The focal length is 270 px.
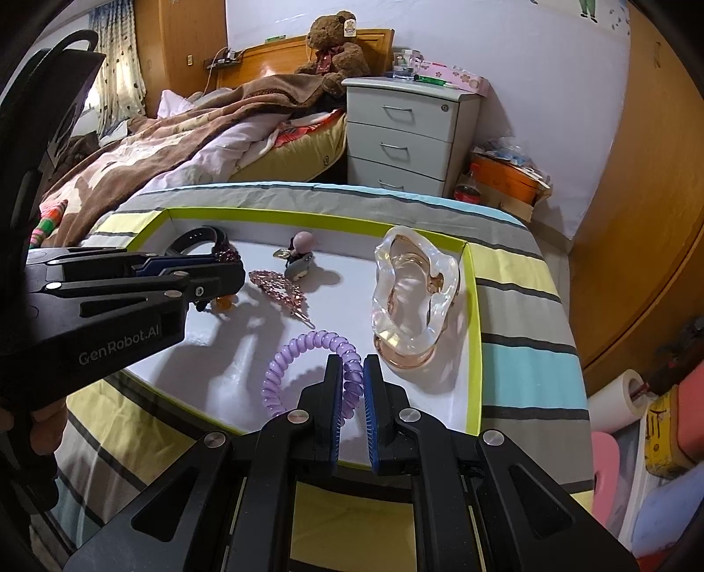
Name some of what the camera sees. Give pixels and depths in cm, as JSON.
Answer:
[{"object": "striped cloth", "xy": [519, 326], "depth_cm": 16.5}]

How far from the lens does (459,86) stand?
72.6cm

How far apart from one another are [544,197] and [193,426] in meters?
1.145

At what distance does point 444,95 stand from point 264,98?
59.4 cm

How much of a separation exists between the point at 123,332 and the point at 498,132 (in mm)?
1297

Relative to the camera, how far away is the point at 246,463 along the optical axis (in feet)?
0.204

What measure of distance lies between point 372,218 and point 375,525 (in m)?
0.234

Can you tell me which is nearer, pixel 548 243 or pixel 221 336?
pixel 221 336

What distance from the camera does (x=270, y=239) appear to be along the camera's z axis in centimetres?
21.2

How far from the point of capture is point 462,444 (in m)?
0.067

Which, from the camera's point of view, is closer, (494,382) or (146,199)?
(494,382)

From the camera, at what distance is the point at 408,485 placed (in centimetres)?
10.6

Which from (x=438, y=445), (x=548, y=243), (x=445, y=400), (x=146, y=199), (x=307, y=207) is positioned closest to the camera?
(x=438, y=445)

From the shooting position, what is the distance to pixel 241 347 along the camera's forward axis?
0.506ft

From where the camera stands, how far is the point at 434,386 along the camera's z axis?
14.1 cm

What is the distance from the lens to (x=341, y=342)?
0.128 metres

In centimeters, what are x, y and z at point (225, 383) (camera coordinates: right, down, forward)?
(-7.1, 5.0, 13.9)

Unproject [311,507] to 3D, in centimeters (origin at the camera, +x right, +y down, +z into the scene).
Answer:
(-1.8, 10.0, 9.9)
